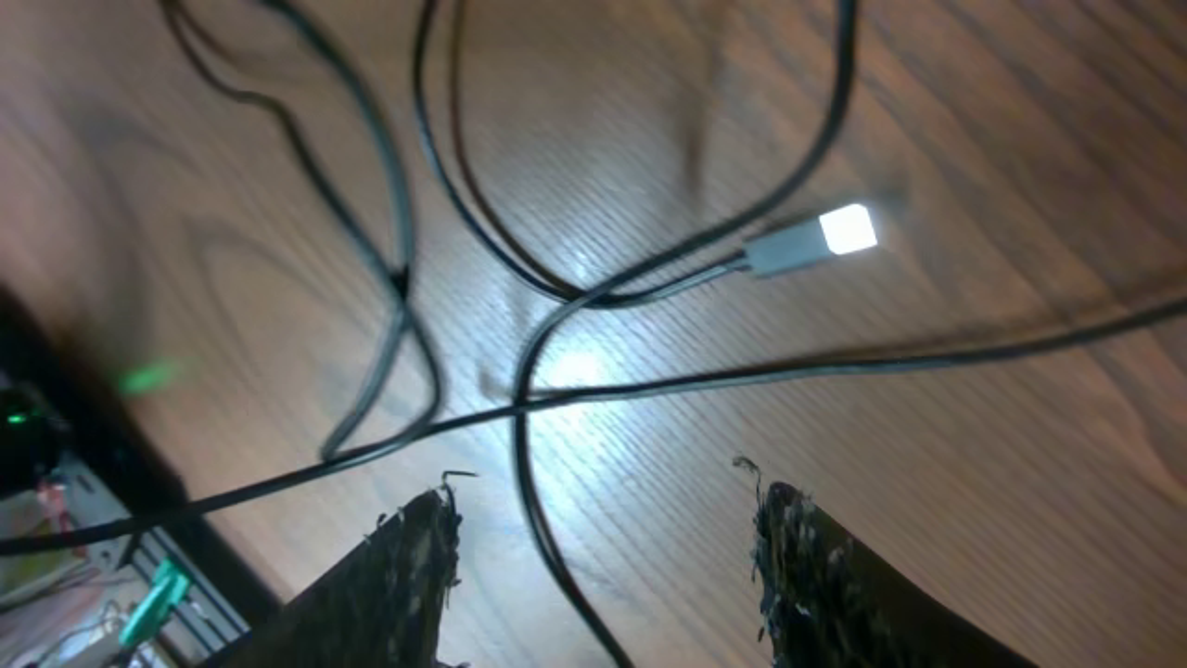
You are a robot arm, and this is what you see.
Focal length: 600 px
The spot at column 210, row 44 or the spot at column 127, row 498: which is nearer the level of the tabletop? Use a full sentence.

The one that's lower is the spot at column 210, row 44.

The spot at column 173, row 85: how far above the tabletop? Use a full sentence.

The spot at column 173, row 85 is 0.0 in above the tabletop.

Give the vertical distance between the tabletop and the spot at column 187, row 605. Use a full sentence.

Relative to the tabletop, the height of the spot at column 187, row 605 is 0.8 in.

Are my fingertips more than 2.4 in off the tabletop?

Yes.

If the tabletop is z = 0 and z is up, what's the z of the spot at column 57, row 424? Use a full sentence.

Measured up from the tabletop, the spot at column 57, row 424 is at 0.9 in.

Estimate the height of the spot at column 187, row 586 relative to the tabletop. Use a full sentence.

The spot at column 187, row 586 is 0.8 in above the tabletop.

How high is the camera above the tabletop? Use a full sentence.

The camera is 8.6 in above the tabletop.

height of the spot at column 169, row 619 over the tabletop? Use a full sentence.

The spot at column 169, row 619 is 0.8 in above the tabletop.

